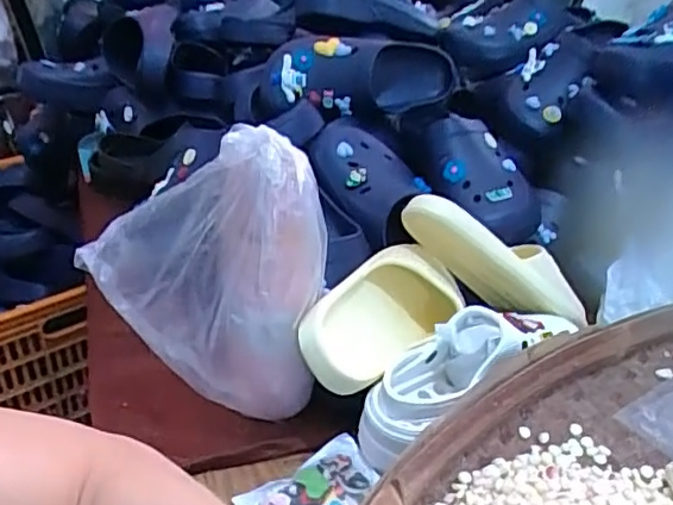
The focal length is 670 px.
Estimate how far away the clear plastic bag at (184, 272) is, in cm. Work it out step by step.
Edge pixels: (141, 203), (304, 409)
Real size ≈ 21.7 cm
Apparent size = √((304 - 141)² + (409 - 203)²) = 263 px
Distance = focal length × real size / apparent size = 670 × 21.7 / 263 = 55.3 cm
